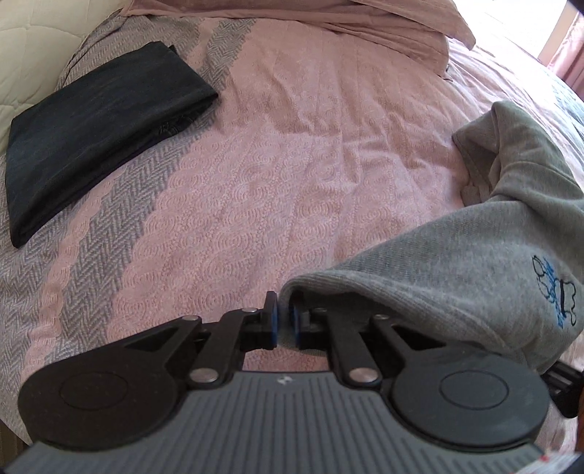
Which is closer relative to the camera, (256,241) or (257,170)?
(256,241)

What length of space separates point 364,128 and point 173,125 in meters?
0.247

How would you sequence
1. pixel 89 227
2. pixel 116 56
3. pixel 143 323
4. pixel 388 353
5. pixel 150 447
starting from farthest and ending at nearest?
pixel 116 56 > pixel 89 227 > pixel 143 323 > pixel 388 353 > pixel 150 447

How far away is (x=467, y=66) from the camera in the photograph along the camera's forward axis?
18.88 inches

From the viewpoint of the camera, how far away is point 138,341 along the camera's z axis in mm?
75

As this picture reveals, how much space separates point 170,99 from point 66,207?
187mm

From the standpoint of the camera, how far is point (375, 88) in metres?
0.375

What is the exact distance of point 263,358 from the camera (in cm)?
19.3

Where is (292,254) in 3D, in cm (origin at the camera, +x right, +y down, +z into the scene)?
(0.6, 2.1, 24.3)

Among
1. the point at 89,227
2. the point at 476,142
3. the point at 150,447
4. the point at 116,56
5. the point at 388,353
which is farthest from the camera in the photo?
the point at 116,56

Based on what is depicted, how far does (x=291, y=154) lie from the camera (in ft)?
0.992

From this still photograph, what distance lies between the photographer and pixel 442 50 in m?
0.411

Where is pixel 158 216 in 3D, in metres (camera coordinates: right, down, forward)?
(-0.124, -0.015, 0.245)

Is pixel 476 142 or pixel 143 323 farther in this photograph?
pixel 476 142

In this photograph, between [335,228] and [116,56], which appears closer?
[335,228]

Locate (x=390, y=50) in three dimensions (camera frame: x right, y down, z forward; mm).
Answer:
(211, -366, 435)

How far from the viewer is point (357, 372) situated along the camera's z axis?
6.1 cm

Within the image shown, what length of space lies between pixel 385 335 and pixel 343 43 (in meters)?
0.529

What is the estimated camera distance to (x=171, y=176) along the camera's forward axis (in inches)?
10.63

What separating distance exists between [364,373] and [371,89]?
16.58 inches

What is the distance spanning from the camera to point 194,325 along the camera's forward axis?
0.288ft

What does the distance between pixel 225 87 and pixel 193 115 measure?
0.071 metres

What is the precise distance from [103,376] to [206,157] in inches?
10.58
